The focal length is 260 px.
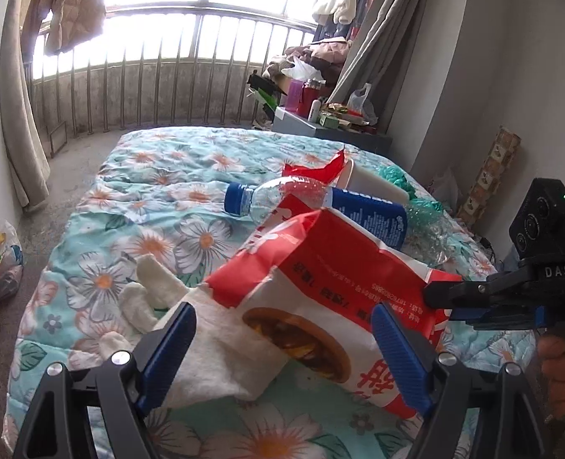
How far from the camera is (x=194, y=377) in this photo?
10.9 cm

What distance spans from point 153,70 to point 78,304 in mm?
2163

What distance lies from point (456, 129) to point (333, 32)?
1234 millimetres

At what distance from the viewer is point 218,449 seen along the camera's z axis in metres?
0.100

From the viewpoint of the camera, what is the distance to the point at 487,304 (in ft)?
0.365

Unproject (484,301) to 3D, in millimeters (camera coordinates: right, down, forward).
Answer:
(120, 40, 112)

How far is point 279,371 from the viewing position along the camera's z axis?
0.149 meters

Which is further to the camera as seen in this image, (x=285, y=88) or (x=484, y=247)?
(x=285, y=88)

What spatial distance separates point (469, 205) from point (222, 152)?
5.232ft

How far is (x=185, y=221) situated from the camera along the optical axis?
0.239 m

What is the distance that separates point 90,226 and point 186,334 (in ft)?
0.626

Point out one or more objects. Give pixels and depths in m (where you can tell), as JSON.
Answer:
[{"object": "white cloth glove", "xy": [218, 350], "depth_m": 0.125}, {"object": "red wrapper", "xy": [315, 173]}, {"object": "floral quilt", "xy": [164, 193], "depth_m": 0.275}, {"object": "blue label", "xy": [370, 218], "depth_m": 0.227}, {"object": "cluttered grey cabinet", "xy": [321, 131], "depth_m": 1.033}]

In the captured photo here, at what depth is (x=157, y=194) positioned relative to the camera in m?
0.271

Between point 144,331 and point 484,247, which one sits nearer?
point 144,331

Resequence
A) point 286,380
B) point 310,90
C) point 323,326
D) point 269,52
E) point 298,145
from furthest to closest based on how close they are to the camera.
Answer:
point 269,52 > point 310,90 > point 298,145 > point 286,380 > point 323,326

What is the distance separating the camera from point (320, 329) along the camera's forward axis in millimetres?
121

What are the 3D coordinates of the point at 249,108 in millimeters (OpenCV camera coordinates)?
(-305, -1112, 2176)

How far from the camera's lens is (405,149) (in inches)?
52.74
